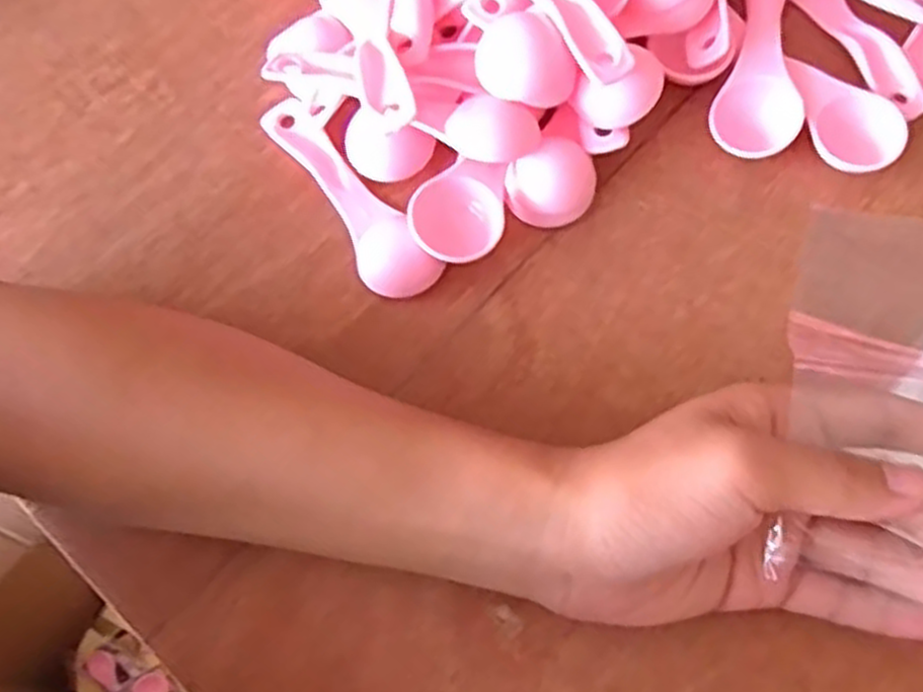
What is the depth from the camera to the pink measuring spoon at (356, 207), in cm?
33.3
